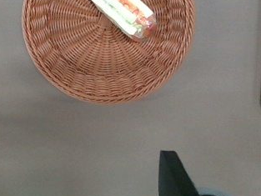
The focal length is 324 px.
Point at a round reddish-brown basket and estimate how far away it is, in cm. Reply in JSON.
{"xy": [56, 39], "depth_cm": 60.2}
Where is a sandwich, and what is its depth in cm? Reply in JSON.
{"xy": [118, 4], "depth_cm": 49.7}
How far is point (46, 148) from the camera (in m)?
0.66
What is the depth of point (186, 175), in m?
0.12
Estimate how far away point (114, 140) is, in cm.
65.0
